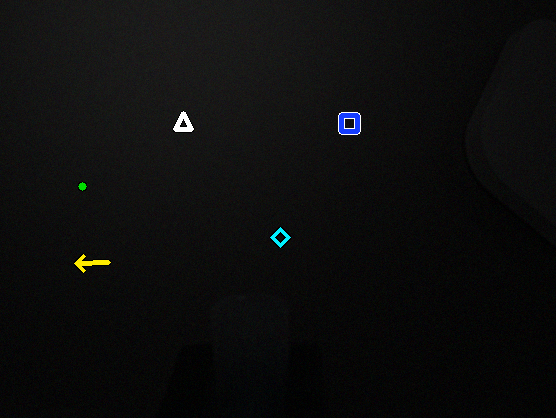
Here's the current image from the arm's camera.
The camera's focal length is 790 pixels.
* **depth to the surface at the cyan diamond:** 36 centimetres
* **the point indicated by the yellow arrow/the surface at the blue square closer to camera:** The point indicated by the yellow arrow
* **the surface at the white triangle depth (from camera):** 35 centimetres
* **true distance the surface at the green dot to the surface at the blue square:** 14 centimetres
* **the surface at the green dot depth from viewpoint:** 32 centimetres
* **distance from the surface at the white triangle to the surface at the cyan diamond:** 7 centimetres
